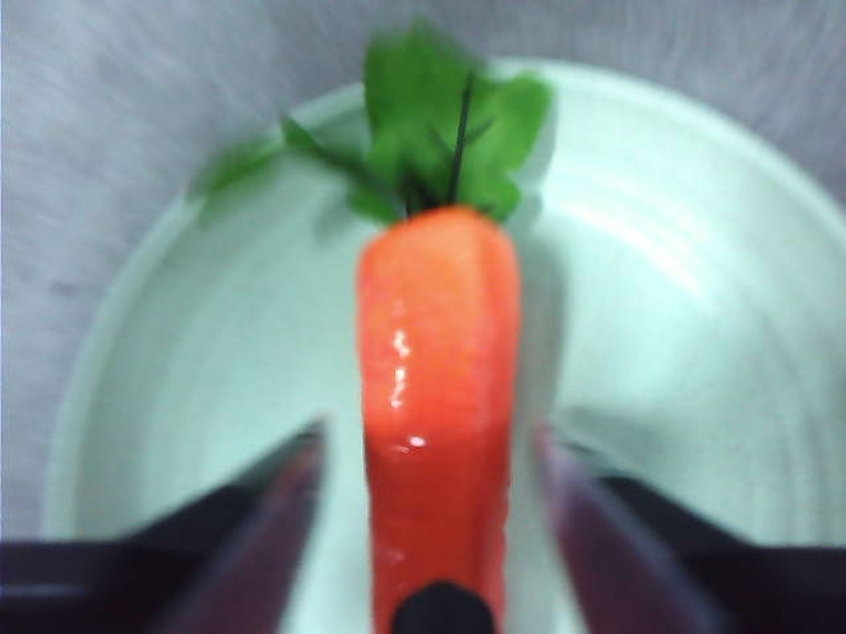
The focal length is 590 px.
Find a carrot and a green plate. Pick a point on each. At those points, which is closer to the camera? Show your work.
Carrot: pixel (436, 398), depth ≈ 12.0 cm
Green plate: pixel (688, 332), depth ≈ 14.8 cm
Depths: 12.0 < 14.8
Closer: carrot
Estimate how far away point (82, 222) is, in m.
0.205
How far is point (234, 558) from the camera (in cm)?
8.4
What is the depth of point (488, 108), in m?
0.139
